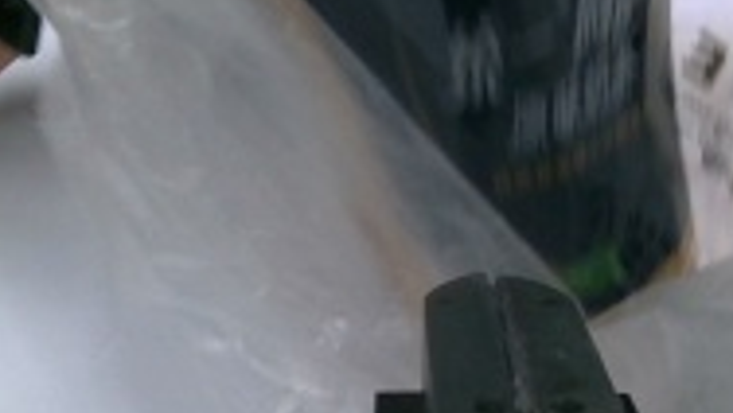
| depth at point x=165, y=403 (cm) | 17.7 |
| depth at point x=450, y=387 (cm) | 8.2 |
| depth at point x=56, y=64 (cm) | 29.7 |
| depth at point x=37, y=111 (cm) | 27.9 |
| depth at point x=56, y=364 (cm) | 19.5 |
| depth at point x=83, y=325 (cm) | 20.1 |
